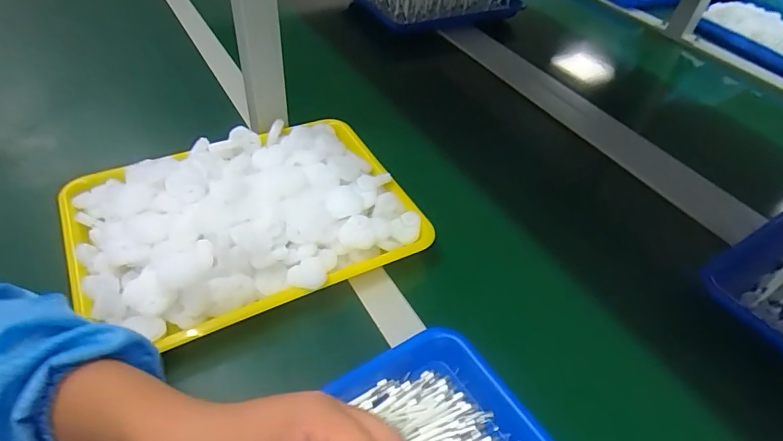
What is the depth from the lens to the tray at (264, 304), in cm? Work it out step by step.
Edges: (71, 302), (427, 218)
Actual span across the line of sight ≈ 37.7 cm
Span in the image = √((427 - 71)² + (302 - 218)²) = 366 px
Focal length ≈ 470 px
Depth = focal length × actual span / span in the image = 470 × 37.7 / 366 = 48.4 cm
